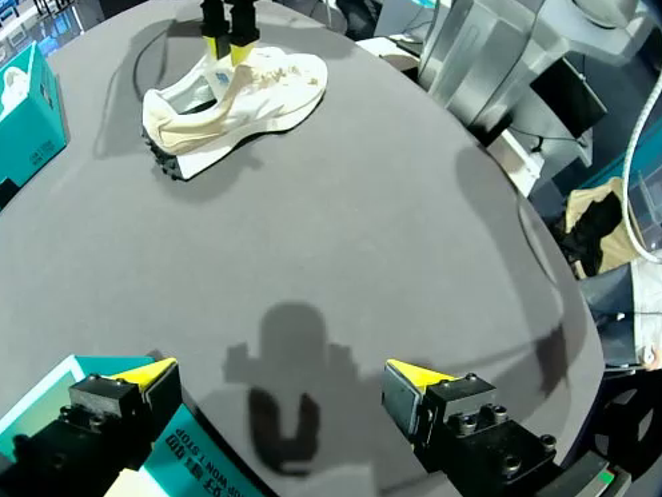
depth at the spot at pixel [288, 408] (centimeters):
26
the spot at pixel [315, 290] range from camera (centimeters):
31
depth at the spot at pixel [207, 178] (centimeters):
33
